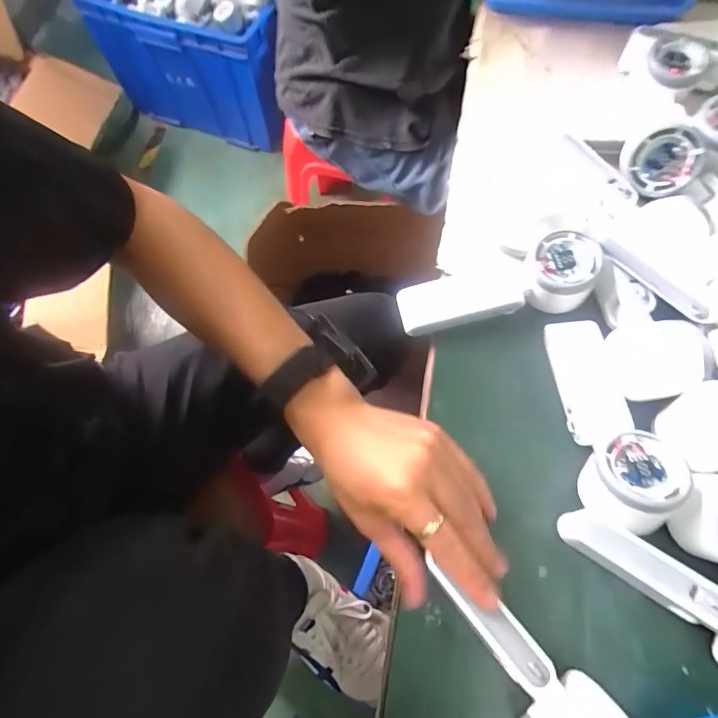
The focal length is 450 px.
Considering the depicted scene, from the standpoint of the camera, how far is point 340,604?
56.8cm

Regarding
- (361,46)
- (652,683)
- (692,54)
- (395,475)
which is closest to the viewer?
(395,475)

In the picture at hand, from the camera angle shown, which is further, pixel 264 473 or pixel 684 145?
pixel 264 473

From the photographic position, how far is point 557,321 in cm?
39.3

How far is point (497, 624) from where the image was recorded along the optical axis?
0.278 metres

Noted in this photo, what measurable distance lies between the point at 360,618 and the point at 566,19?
30.73 inches

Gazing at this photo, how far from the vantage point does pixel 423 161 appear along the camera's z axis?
73.5cm

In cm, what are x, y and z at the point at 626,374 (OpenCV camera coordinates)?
(21.7, 1.3, 36.6)

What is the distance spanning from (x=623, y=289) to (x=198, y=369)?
458 millimetres

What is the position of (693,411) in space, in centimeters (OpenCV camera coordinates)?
(25.2, 3.9, 33.8)

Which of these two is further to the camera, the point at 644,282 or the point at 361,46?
the point at 361,46

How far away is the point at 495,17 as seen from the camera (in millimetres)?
588

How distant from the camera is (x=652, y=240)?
37.5 centimetres

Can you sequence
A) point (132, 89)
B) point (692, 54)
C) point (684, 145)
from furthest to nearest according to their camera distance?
point (132, 89), point (692, 54), point (684, 145)

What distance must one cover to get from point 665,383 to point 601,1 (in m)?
0.455

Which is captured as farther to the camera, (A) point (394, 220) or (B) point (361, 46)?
(A) point (394, 220)

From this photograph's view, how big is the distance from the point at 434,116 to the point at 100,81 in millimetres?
1335

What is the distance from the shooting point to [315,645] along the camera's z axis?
22.03 inches

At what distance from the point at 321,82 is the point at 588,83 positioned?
0.390 meters

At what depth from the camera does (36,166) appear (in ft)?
0.954

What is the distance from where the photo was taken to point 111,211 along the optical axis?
0.326 metres

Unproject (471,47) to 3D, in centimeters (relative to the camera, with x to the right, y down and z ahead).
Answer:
(13.9, -38.5, 55.7)

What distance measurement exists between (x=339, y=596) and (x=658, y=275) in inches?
19.79
